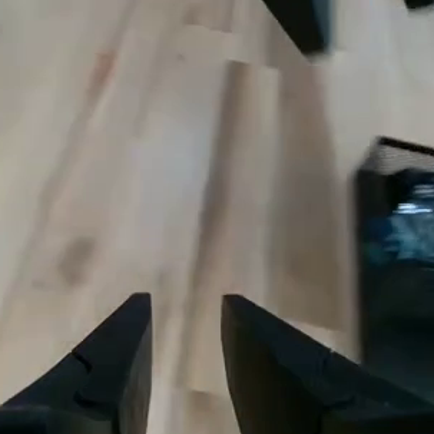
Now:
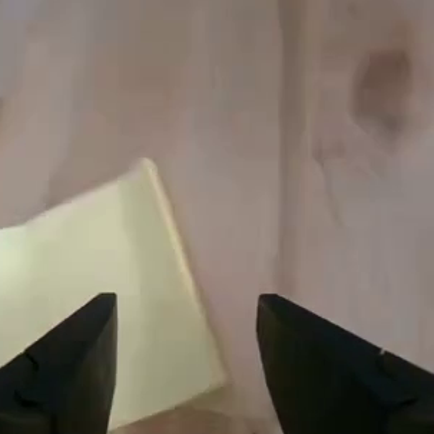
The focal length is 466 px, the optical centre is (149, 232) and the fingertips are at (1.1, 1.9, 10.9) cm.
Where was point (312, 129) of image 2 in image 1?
[35, 269]
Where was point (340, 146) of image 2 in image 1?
[42, 282]
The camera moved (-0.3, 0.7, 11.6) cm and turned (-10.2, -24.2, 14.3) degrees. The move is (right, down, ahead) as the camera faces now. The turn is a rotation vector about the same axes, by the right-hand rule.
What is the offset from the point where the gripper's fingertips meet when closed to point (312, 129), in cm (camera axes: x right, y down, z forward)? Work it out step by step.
Same point in image 1: (35, 269)
Lens distortion: small
Without the rotation = (35, 269) rotated by (10.2, 24.2, -14.3) degrees = (236, 188)
Disparity in x = 236 - 312 = -76 px
Pixels from centre = 236 - 149 = 87 px
Depth = (focal length * move right - pixels from centre * move ahead) / disparity = (466 * (-0.3) - 87 * 11.6) / (-76) = (-139.8 - 1009.2) / (-76) = -1149 / (-76) = 15.1 cm
Right of the camera = (x - centre x) * depth / focal length = (312 - 149) * 15.1 / 466 = 5.3 cm
Down from the camera = (y - centre y) * depth / focal length = (129 - 232) * 15.1 / 466 = -3.3 cm
Offset = (right, down, depth) - fingertips = (5.3, -3.3, 15.1) - (1.1, 1.9, 10.9) = (4.2, -5.2, 4.2) cm
Would the fingertips close on that exact spot? no
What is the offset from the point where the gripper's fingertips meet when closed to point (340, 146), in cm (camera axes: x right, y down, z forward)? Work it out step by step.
Same point in image 1: (42, 282)
Lens distortion: small
Without the rotation = (42, 282) rotated by (10.2, 24.2, -14.3) degrees = (245, 198)
Disparity in x = 245 - 340 = -95 px
Pixels from centre = 245 - 149 = 96 px
Depth = (focal length * move right - pixels from centre * move ahead) / disparity = (466 * (-0.3) - 96 * 11.6) / (-95) = (-139.8 - 1113.6) / (-95) = -1253.4 / (-95) = 13.2 cm
Right of the camera = (x - centre x) * depth / focal length = (340 - 149) * 13.2 / 466 = 5.4 cm
Down from the camera = (y - centre y) * depth / focal length = (146 - 232) * 13.2 / 466 = -2.4 cm
Offset = (right, down, depth) - fingertips = (5.4, -2.4, 13.2) - (1.1, 1.9, 10.9) = (4.3, -4.3, 2.3) cm
Would the fingertips close on that exact spot? no
